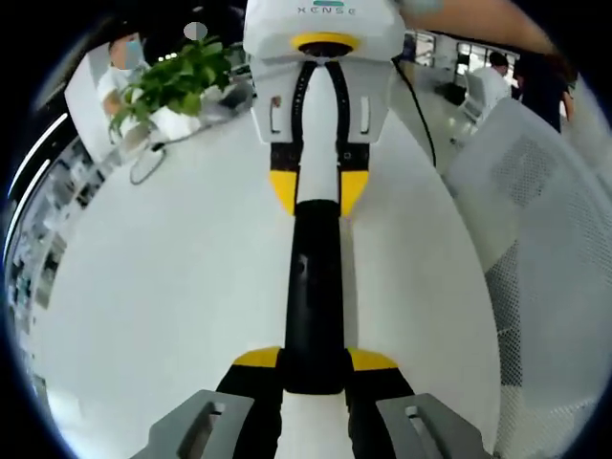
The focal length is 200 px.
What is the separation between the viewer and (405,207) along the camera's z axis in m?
0.195

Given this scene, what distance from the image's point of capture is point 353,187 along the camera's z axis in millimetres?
152

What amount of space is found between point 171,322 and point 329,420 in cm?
16.5

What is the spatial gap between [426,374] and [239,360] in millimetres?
127

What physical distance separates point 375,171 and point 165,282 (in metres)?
0.280

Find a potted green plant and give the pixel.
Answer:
(177, 81)

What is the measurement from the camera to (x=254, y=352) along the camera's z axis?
0.292ft

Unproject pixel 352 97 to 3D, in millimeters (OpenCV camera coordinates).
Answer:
(23, -98, 105)

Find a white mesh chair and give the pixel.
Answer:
[546,220]

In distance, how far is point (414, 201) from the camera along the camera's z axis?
0.200 meters

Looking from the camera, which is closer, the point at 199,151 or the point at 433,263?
the point at 433,263

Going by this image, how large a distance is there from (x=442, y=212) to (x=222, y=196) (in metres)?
0.267

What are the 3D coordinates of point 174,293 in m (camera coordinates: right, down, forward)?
(-0.148, 0.047, 0.170)

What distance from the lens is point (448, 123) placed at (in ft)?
5.646

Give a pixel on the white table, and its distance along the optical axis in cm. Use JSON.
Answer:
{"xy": [172, 287], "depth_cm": 17.3}

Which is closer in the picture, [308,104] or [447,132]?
[308,104]

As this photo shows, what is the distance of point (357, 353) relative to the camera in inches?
3.58

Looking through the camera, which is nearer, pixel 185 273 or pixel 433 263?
pixel 433 263

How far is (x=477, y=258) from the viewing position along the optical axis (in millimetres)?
153

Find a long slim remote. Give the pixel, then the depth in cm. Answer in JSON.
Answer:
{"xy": [315, 287], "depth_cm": 13.1}

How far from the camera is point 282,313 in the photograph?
0.498 ft
